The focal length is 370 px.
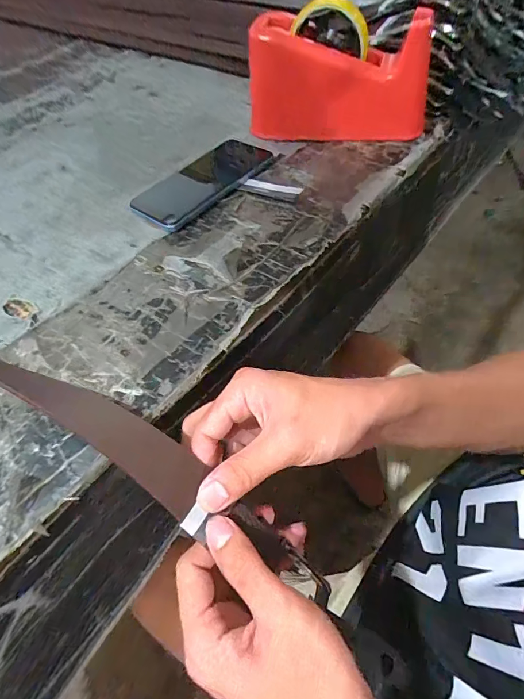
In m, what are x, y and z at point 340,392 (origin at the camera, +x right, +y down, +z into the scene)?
(0.050, 0.028, 0.238)

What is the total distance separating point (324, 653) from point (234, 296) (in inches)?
9.49

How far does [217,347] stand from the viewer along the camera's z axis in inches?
11.53

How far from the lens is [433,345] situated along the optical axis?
4.046 ft

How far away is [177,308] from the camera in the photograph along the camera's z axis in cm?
31.8

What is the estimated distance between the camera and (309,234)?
1.168ft

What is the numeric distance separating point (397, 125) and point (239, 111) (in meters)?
0.208

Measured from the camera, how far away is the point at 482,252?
4.625 feet

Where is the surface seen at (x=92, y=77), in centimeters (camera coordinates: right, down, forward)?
(-27.0, -43.2, 59.6)

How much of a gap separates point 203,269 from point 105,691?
88.6cm

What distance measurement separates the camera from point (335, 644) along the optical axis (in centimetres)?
18.7

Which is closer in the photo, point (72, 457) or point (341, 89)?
point (72, 457)

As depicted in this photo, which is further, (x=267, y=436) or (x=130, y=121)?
(x=130, y=121)

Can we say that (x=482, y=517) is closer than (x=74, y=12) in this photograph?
Yes

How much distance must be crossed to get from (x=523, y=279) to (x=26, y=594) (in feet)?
4.903

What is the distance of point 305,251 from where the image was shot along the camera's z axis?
346 mm

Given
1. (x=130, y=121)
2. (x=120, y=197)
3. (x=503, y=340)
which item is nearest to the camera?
(x=120, y=197)

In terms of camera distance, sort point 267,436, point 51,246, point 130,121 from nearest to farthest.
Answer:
1. point 267,436
2. point 51,246
3. point 130,121

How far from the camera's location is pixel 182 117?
1.705 ft

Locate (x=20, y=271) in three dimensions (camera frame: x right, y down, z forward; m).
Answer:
(-0.231, -0.075, 0.359)

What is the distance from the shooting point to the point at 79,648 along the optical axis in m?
0.338

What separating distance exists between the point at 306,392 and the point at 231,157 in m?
0.325

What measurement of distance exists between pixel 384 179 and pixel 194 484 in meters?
0.356
